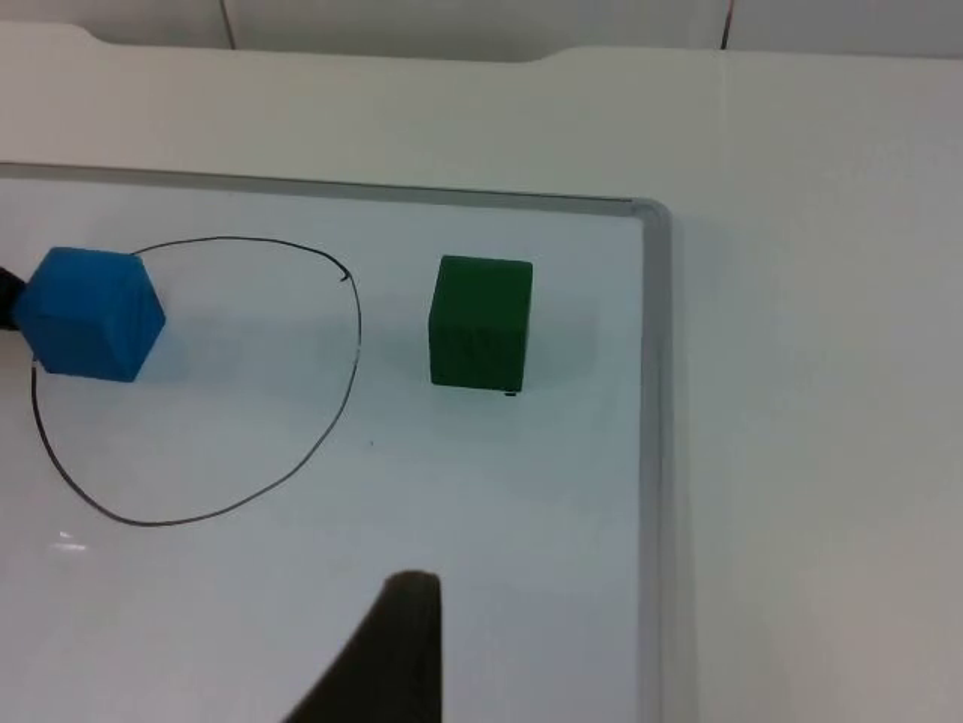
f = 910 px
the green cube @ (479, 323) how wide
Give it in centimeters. 5.0 cm
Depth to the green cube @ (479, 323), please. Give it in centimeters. 45.0 cm
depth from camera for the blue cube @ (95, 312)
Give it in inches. 17.9 in
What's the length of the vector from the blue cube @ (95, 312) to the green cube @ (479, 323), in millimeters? 189 mm
